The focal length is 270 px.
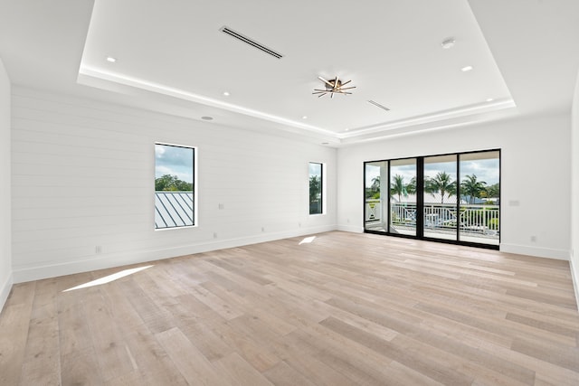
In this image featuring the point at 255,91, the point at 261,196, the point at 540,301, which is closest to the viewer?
the point at 540,301

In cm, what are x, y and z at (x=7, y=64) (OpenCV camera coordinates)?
(-335, -153, 326)

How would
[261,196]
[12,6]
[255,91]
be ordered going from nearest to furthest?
[12,6], [255,91], [261,196]

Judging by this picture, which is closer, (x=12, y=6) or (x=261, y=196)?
(x=12, y=6)

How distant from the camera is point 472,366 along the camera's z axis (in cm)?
201

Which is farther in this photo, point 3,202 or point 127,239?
point 127,239

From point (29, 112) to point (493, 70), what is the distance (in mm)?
6609

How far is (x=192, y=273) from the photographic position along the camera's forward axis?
14.1ft

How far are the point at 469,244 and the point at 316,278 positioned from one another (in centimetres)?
443

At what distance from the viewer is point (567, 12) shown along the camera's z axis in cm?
227

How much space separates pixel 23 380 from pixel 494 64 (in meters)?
5.73

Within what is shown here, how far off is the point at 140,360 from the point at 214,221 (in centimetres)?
401

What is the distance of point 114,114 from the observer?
466 centimetres

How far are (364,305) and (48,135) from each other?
5.02m

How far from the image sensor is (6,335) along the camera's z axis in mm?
2453

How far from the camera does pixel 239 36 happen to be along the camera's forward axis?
3.00 m

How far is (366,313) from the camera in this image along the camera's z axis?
2881 millimetres

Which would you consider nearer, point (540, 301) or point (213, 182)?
point (540, 301)

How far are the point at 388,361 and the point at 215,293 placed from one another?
7.12ft

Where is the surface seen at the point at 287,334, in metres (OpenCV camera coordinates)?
(-0.02, 1.27, 2.48)

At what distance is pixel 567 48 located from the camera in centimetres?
285

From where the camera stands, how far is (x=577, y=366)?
201 cm

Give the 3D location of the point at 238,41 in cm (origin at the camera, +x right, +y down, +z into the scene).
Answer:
(-58, -172, 310)
